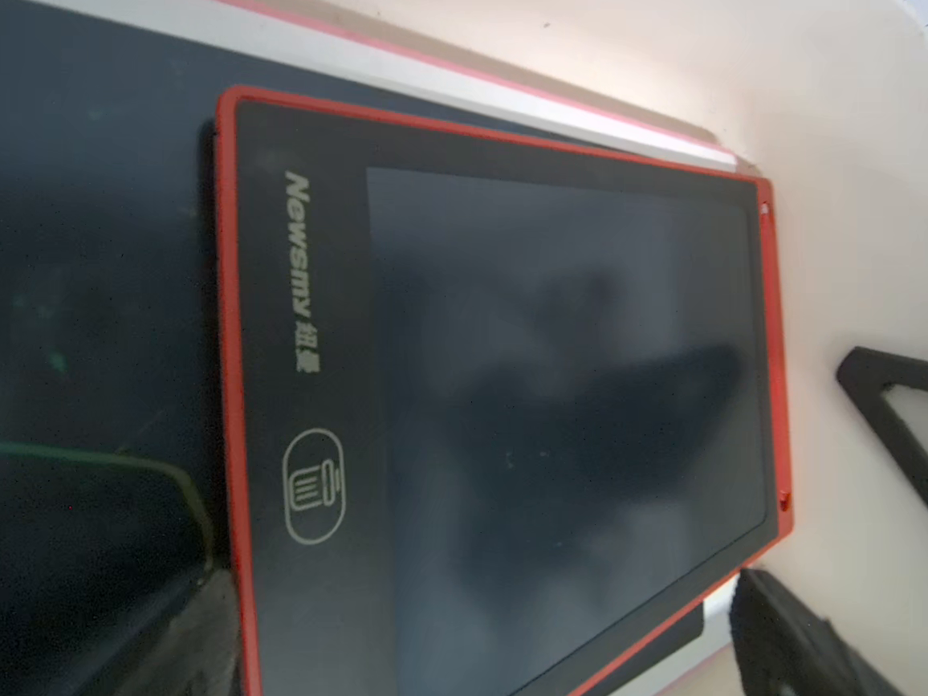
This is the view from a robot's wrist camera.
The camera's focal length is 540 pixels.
In the camera image, which one lacks the other on its left side: the round bin icon or the flat red-framed black writing tablet?
a. the flat red-framed black writing tablet
b. the round bin icon
Answer: b. the round bin icon
If the flat red-framed black writing tablet were pushed straight away from the round bin icon, which way would it move from the camera's view, right or left?
a. right
b. left
Answer: a. right
